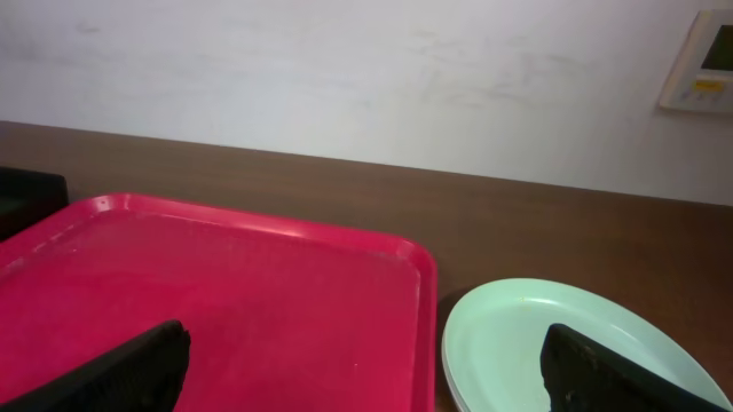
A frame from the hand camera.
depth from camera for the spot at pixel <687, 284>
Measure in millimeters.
404 mm
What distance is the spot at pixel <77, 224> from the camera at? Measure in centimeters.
41.1 cm
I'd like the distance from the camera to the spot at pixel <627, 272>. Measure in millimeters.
415 mm
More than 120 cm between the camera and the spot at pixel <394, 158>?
nope
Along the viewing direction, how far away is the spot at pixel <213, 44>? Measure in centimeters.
57.1 cm
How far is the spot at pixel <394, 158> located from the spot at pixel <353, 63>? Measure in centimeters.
16.4 cm
